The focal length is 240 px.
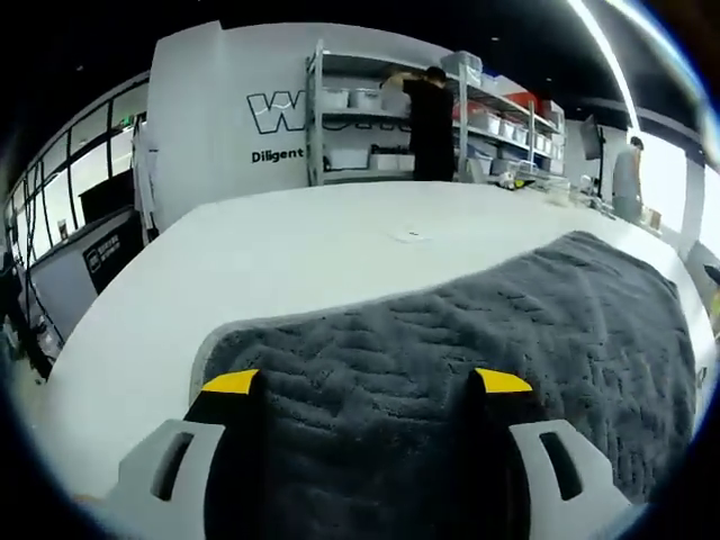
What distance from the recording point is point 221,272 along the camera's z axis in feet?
0.790

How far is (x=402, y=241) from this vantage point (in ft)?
1.040

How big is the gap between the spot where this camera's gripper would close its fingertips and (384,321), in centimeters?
2.6

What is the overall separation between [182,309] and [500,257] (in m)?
0.362

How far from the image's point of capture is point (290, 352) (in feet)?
0.363

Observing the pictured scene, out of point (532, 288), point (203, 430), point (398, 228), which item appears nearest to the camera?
point (203, 430)

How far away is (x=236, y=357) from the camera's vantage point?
0.348 feet

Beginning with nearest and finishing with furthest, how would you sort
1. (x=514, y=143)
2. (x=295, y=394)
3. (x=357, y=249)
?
(x=295, y=394) < (x=357, y=249) < (x=514, y=143)

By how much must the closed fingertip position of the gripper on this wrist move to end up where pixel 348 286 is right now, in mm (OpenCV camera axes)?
(-12, -35, 92)

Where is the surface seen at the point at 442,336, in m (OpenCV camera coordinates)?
(0.044, 0.038, 0.127)

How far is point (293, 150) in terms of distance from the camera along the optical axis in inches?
83.43

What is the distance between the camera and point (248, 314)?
176mm

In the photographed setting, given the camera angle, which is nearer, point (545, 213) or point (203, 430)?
point (203, 430)

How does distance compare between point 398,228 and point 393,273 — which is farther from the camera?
point 398,228

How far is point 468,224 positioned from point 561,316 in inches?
11.10

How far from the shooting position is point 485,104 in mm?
2493

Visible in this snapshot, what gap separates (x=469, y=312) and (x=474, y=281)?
0.077 metres

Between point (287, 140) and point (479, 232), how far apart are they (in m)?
2.303

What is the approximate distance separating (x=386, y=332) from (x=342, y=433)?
0.198ft

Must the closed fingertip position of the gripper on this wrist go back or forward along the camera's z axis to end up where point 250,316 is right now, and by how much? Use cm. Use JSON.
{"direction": "forward", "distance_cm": 4.9}

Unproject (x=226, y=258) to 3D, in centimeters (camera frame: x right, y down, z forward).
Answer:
(-18.1, -1.5, 27.6)

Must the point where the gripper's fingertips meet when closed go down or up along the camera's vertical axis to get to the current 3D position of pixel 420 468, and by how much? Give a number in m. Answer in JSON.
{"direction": "down", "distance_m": 0.019}

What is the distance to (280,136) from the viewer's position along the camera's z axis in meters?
2.008

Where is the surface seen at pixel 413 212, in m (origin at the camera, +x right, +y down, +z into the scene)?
(0.098, -0.115, 0.462)

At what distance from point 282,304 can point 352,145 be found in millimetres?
2537

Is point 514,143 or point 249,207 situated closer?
point 249,207

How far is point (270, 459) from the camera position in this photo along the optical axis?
61 mm
